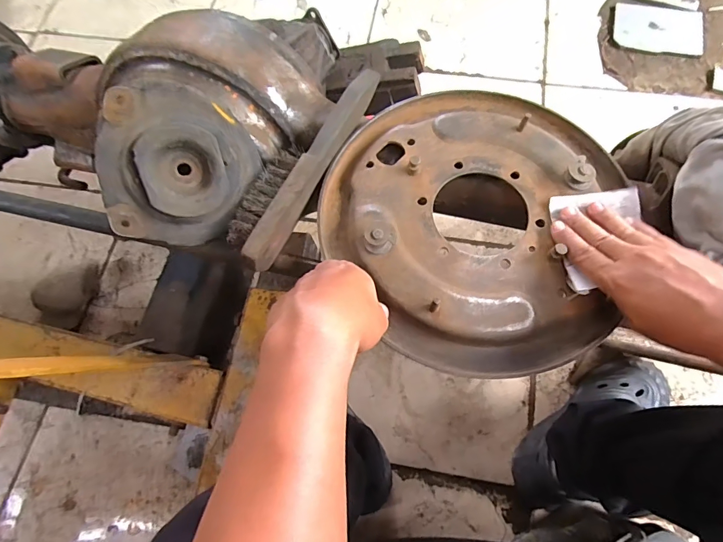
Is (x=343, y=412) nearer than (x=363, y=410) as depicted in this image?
Yes

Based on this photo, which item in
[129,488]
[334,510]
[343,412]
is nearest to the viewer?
[334,510]

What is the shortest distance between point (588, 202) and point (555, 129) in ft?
0.325

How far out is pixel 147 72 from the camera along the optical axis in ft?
1.375

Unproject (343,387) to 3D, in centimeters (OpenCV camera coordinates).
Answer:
(-0.9, 6.5, 23.3)

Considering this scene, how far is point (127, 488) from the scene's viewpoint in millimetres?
671

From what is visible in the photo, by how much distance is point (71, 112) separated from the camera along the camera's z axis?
0.512m

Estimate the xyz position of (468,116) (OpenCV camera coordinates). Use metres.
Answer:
(0.113, -0.162, 0.426)

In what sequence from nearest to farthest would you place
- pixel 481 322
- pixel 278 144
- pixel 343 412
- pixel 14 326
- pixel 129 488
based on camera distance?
pixel 343 412
pixel 481 322
pixel 278 144
pixel 14 326
pixel 129 488

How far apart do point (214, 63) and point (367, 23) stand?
704 millimetres

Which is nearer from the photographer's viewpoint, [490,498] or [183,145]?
[183,145]

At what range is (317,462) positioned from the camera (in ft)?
0.693

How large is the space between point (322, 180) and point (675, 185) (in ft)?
1.112

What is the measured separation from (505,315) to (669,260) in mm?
128

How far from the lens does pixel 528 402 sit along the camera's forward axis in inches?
25.90

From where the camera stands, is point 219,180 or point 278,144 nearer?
point 219,180

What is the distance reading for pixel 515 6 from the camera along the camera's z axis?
941 mm

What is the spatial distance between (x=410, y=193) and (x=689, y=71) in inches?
33.78

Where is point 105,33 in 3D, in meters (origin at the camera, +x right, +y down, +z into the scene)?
(-0.590, -0.555, 1.010)

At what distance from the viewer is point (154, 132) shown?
0.359 meters

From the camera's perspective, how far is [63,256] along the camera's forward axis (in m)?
0.834

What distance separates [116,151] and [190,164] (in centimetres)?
5.7

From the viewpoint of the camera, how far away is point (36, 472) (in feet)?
2.257
